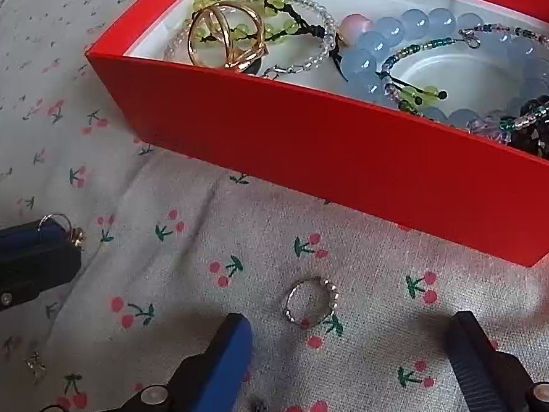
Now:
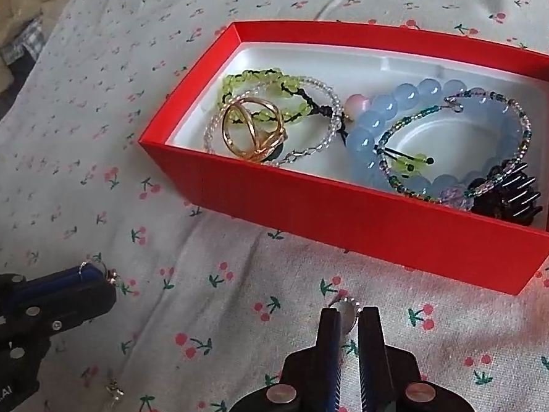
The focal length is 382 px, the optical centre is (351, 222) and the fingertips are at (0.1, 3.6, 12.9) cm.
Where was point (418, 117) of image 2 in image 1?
[427, 47]
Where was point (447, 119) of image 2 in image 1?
[460, 55]
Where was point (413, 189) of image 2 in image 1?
[430, 116]
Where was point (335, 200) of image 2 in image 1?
[329, 121]
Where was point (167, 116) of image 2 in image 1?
[124, 29]
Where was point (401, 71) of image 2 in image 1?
[407, 1]
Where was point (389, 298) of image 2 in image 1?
[380, 262]
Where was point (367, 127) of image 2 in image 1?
[368, 48]
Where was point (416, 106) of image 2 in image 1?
[426, 35]
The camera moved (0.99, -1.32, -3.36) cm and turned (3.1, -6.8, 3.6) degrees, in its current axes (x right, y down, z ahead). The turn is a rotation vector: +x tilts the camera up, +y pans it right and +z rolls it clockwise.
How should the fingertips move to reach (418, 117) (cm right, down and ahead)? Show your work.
Same point in image 1: (427, 47)
Lens distortion: too large to triangulate
Depth by eye ~ 15.9 cm
Right of the camera ~ 2.9 cm
Down from the camera ~ -4.6 cm
From the fingertips = (right, down, depth) - fingertips = (2.9, -4.6, 15.9) - (0.1, 3.6, 12.9) = (2.8, -8.2, 3.0) cm
Would the fingertips close on that exact spot? no
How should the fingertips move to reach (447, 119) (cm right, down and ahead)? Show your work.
Same point in image 1: (460, 55)
Lens distortion: too large to triangulate
Depth by eye ~ 15.8 cm
Right of the camera ~ 4.2 cm
Down from the camera ~ -4.5 cm
From the fingertips = (right, down, depth) - fingertips = (4.2, -4.5, 15.8) - (0.1, 3.6, 12.9) = (4.1, -8.1, 2.9) cm
Would the fingertips close on that exact spot? no
